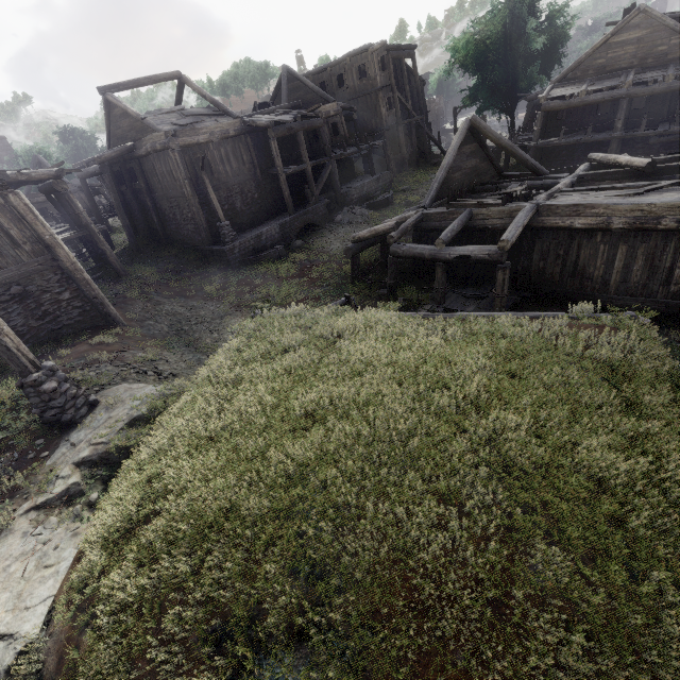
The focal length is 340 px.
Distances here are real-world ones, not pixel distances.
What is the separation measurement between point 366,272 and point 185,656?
15.6 m

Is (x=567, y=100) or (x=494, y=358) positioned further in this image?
(x=567, y=100)

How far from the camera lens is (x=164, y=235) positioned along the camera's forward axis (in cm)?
2289

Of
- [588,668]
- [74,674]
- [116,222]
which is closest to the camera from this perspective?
[588,668]

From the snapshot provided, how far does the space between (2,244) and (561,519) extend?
15.2m

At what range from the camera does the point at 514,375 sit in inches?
197

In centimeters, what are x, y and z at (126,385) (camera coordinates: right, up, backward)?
(-529, -112, -845)

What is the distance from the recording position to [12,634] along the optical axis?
4.12 m

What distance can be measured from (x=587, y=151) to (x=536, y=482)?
29.8 meters

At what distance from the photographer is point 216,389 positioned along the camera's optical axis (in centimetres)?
601

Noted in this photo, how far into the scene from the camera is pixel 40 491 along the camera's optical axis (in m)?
5.86

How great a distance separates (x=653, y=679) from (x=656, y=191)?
13456 millimetres

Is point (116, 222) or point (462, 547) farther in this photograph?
point (116, 222)

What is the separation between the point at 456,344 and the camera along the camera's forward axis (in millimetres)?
5848

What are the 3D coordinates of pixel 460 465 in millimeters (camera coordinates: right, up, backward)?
(1385, -1446, -3904)

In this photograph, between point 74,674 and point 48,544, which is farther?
point 48,544

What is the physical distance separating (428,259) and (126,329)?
1143cm

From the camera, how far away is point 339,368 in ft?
18.5

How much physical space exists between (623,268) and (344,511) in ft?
39.9

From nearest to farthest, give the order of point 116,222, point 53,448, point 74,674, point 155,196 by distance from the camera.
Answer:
point 74,674, point 53,448, point 155,196, point 116,222

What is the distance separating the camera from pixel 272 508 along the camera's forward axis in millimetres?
3971

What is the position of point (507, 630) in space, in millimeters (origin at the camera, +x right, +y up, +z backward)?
(1424, -2472, -2893)

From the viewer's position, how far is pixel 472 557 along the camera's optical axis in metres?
3.32
